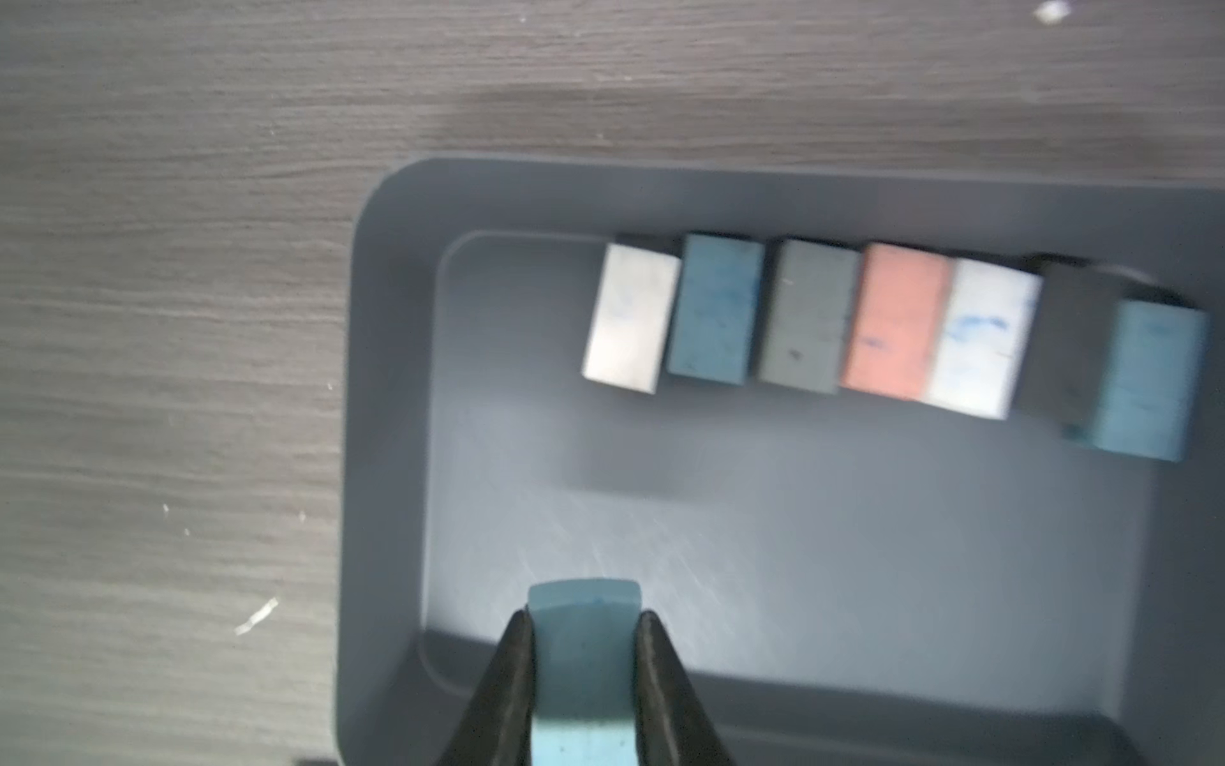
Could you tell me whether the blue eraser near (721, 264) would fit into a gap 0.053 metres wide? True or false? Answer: True
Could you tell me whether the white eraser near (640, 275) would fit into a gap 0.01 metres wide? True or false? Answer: False
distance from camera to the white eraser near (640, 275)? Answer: 14.6 centimetres
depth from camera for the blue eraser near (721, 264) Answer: 14.3 centimetres
